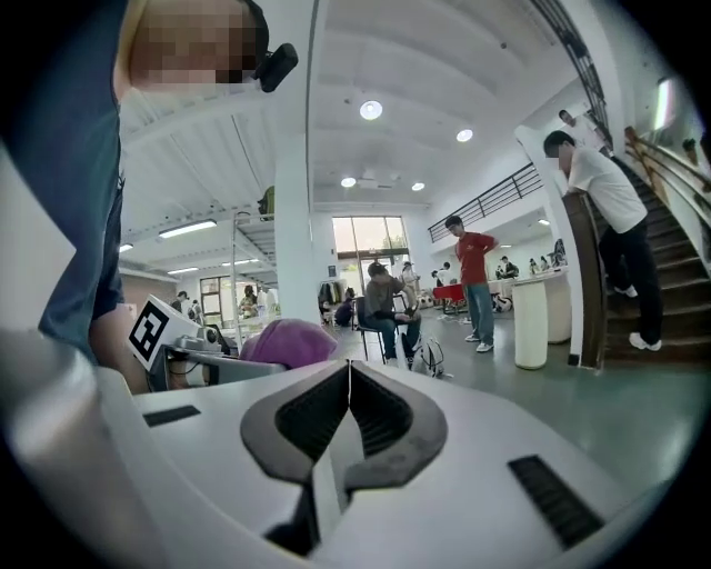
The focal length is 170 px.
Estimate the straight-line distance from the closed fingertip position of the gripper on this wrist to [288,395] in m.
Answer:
0.043

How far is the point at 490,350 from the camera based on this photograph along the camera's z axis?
152.2cm

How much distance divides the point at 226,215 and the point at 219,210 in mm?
154

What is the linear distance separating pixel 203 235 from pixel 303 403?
4.733 m

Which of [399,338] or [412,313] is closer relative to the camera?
[399,338]

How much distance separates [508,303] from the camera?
9.509ft

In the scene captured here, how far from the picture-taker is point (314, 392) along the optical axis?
0.269 ft

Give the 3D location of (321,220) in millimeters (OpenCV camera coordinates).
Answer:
(-1431, -2611, 7076)

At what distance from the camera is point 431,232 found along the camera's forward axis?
25.765 ft

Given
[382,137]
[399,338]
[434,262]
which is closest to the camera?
[399,338]

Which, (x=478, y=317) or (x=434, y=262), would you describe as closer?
(x=478, y=317)

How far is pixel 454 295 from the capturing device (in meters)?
3.463

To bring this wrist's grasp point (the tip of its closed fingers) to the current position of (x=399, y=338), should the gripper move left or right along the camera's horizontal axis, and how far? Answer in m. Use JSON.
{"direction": "right", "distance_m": 0.431}

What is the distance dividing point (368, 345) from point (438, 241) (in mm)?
6785

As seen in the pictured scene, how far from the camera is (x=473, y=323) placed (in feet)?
6.149

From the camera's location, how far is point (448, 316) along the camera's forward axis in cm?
382.8

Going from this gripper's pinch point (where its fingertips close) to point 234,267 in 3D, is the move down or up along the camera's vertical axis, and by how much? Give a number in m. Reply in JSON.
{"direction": "up", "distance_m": 0.159}

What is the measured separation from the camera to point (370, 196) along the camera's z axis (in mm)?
7051

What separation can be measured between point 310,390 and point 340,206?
776.5 cm

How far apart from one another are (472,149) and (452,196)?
6.942ft

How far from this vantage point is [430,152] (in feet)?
16.855

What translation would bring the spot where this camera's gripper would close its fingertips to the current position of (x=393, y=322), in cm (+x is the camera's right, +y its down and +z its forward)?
(41.0, 38.3, 154.1)

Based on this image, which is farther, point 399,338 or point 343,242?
point 343,242

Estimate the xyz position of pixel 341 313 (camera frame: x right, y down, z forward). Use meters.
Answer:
(-0.375, 1.018, 4.932)

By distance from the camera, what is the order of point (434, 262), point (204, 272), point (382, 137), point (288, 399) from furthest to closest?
point (434, 262) > point (204, 272) > point (382, 137) > point (288, 399)

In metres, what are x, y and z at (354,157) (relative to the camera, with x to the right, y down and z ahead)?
(0.029, -4.381, 5.210)
